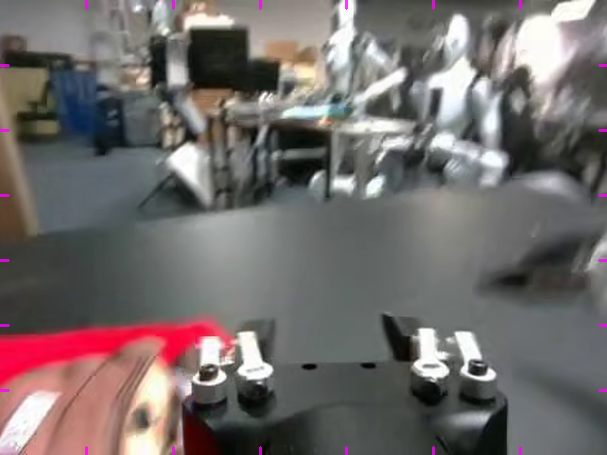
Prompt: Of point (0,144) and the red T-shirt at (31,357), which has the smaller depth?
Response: Closer: the red T-shirt at (31,357)

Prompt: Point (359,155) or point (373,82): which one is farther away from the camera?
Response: Point (373,82) is more distant.

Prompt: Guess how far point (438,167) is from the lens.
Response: I'd say 2.05 meters.

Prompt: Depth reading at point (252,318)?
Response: The camera is 0.38 meters from point (252,318).

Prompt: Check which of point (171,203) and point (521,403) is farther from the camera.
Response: The more distant is point (171,203).

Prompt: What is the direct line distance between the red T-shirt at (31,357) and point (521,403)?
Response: It's about 0.36 meters.

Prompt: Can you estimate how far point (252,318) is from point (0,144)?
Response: It's about 0.82 meters.

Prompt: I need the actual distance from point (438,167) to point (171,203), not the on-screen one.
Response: Around 2.16 meters, point to point.

